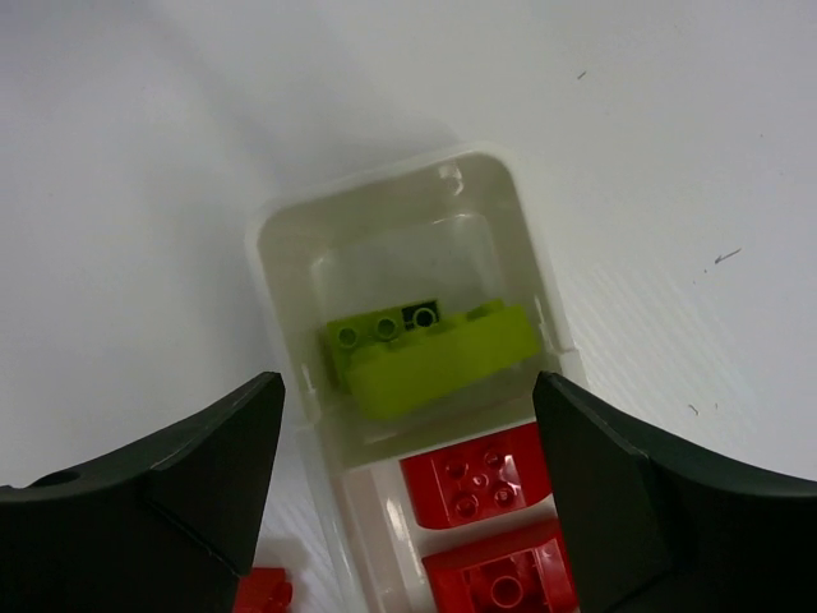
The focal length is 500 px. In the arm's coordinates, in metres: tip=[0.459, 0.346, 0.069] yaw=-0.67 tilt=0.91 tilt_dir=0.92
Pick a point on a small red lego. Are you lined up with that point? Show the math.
Small red lego: pixel (266, 590)
Spot straight below the gripper: (410, 379)
Gap right in the picture ≈ -0.063 m
Gap up in the picture ≈ -0.092 m
Picture right, in the arm's axes = (cos(yaw), sin(yaw)) = (cos(-0.67), sin(-0.67)) = (0.784, -0.621)
Picture up, in the arm's axes = (-sin(yaw), cos(yaw)) = (0.621, 0.784)
Move = gap right * picture right + gap up * picture up = -0.063 * (0.784, -0.621) + (-0.092) * (0.621, 0.784) = (-0.107, -0.033) m
Goal = tip + move = (0.459, 0.346) + (-0.107, -0.033) = (0.352, 0.313) m
Length of the move = sqrt((-0.107)^2 + (-0.033)^2) = 0.112 m
Lined up (within 0.02 m)? 0.112 >= 0.02, so no
